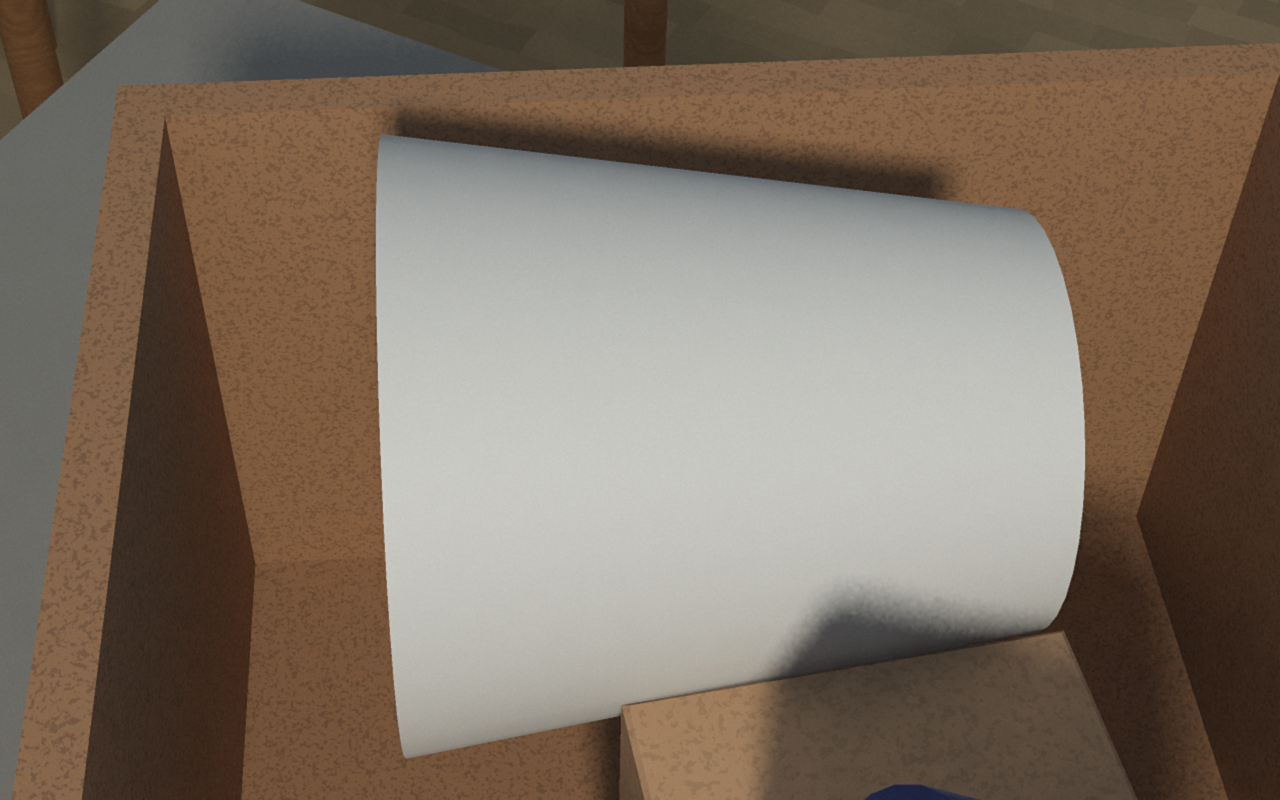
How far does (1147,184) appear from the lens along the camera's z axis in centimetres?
34.6

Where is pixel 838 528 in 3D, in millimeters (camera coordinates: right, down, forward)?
(26, 17, 255)

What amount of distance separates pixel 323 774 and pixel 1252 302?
0.622ft

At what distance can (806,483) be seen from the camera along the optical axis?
253 millimetres

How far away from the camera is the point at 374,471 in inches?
15.19

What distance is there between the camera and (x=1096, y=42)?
5.329 ft

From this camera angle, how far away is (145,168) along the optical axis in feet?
1.013

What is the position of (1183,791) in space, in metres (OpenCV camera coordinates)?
(0.102, 0.074, 0.372)

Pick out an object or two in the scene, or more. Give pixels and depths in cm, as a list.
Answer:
- cup (703, 432): 24.9 cm

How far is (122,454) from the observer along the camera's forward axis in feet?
0.883

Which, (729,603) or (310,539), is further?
(310,539)

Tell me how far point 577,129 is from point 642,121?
0.035 feet

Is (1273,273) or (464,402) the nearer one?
(464,402)

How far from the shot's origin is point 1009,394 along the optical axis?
259 millimetres

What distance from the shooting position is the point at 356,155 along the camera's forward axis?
32.7 cm

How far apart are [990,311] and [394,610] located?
3.43 inches

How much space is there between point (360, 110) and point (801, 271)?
0.095 metres

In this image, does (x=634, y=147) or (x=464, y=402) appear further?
(x=634, y=147)
